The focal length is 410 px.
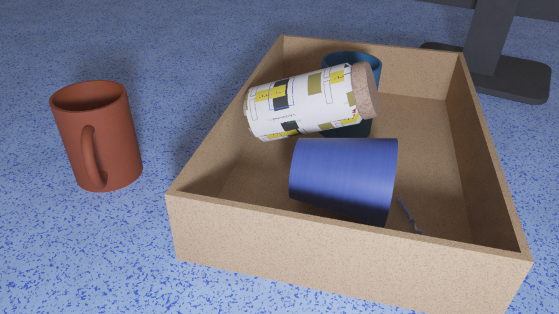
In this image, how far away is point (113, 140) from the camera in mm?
397

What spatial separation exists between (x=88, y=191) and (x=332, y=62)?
31.9 cm

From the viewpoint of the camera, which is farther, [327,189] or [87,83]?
[87,83]

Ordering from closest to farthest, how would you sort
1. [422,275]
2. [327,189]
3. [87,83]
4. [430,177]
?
[422,275]
[327,189]
[87,83]
[430,177]

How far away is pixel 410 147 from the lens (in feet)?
1.632

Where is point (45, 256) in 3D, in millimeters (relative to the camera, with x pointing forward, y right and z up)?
(353, -204, -87)

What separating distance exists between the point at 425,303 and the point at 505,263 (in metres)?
0.070

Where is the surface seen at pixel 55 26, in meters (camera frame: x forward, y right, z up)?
(0.847, -0.467, 0.273)

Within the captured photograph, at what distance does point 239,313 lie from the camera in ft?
1.022

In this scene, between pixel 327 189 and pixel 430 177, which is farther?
pixel 430 177

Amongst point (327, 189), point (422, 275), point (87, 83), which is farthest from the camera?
point (87, 83)

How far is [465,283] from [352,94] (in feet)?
0.616

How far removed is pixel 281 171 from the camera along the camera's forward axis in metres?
0.454

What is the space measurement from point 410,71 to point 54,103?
1.506 ft

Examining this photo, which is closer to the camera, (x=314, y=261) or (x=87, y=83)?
(x=314, y=261)

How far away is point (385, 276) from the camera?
0.994 ft

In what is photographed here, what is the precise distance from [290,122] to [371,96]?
0.083 m

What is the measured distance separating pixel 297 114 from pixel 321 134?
0.120 metres

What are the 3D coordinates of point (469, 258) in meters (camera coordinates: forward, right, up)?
(0.273, 0.128, -0.068)

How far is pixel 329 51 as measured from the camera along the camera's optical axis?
0.601m

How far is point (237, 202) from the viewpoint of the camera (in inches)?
11.94

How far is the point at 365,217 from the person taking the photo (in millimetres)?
355

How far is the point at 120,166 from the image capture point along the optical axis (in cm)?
41.5
